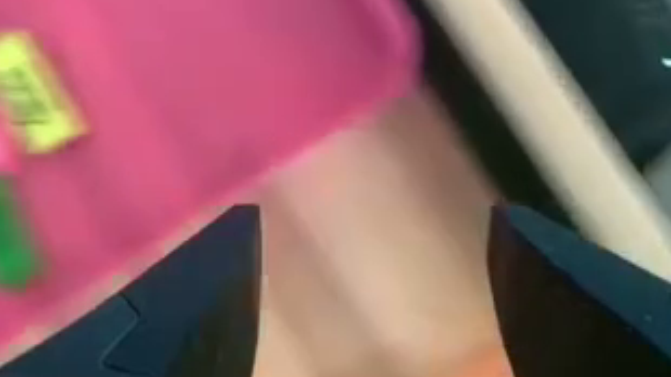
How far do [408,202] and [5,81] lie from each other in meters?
0.17

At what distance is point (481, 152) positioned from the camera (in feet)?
0.86

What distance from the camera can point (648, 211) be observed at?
0.843 feet

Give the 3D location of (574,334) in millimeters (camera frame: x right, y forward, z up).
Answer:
(27, 81, -16)

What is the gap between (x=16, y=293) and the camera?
0.29 metres

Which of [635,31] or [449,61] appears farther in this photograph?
[635,31]

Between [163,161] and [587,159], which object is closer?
[587,159]

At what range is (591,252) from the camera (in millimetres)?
89

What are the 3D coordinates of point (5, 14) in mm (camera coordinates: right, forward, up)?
(-140, 287, 74)

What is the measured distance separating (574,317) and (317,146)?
199 mm

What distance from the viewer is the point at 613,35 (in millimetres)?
565

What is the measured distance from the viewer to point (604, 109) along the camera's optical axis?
56.5 cm

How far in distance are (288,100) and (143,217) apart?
0.07 metres

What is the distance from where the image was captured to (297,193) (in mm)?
277

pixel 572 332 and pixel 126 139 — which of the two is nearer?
pixel 572 332

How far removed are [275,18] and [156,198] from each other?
3.40 inches

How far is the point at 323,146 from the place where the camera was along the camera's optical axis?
274 mm

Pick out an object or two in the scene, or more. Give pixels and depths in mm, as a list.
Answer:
- pink bin [111, 5]: 281 mm
